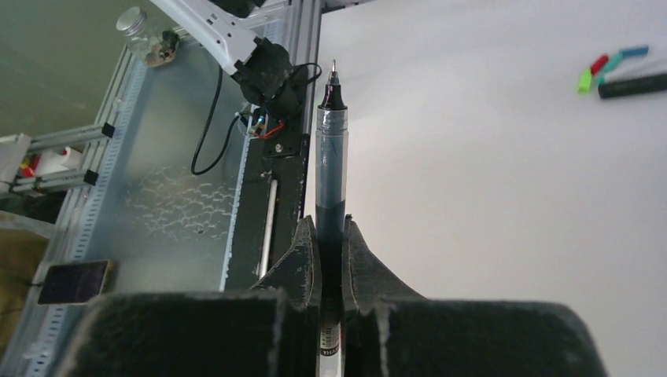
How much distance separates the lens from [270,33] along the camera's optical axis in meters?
0.74

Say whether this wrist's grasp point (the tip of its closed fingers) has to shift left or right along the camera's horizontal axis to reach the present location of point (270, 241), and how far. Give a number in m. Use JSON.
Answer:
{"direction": "left", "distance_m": 0.104}

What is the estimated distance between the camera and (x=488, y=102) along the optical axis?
0.51 metres

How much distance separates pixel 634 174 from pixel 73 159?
3.440ft

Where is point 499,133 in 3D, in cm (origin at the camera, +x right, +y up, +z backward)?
(23.6, 7.9, -48.7)

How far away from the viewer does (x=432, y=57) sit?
0.58m

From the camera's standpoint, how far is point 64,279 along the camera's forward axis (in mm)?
635

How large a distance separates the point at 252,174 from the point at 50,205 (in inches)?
24.17

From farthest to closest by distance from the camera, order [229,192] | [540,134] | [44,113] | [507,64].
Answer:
1. [44,113]
2. [229,192]
3. [507,64]
4. [540,134]

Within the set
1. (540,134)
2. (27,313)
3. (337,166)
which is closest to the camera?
(337,166)

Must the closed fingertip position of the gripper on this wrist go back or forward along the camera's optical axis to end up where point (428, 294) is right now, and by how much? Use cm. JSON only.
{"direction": "forward", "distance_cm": 28.4}

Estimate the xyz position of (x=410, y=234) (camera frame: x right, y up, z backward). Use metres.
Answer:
(0.103, -0.064, -0.473)

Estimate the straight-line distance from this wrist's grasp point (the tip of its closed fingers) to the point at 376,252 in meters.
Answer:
0.34

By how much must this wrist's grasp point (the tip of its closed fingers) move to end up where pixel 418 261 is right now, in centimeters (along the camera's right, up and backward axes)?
(11.2, -8.1, -30.5)

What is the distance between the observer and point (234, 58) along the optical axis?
0.49 metres

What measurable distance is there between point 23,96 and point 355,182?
178.6 cm

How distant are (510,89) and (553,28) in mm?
127

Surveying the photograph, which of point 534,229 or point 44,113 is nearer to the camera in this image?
point 534,229

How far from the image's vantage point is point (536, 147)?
1.515 ft

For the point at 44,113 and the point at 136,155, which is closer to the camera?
the point at 136,155

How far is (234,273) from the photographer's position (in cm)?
53.4

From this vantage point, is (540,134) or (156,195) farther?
(156,195)

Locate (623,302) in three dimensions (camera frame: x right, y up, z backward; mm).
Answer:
(313, -125, -366)

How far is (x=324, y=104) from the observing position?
0.10 meters

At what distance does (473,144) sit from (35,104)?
1919 mm

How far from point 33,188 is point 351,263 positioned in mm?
969

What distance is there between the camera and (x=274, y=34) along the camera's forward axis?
0.73 meters
